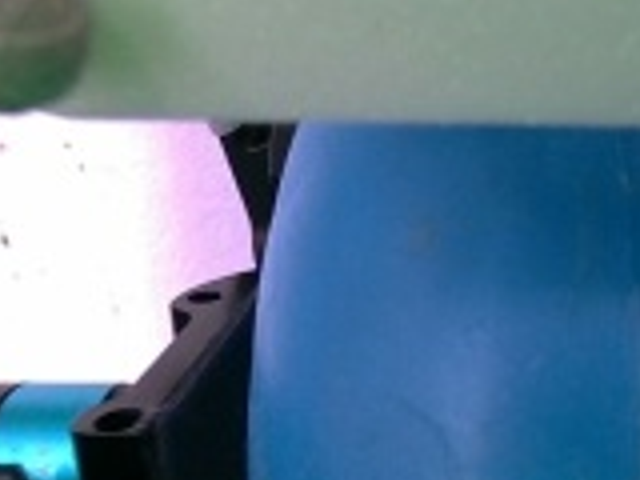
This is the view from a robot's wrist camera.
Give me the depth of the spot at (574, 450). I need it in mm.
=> 60 millimeters
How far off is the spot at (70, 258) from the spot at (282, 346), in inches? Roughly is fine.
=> 10 inches
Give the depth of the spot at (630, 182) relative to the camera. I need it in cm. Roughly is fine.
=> 6 centimeters
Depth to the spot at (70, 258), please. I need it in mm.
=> 320 millimeters
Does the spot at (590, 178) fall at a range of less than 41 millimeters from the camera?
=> no
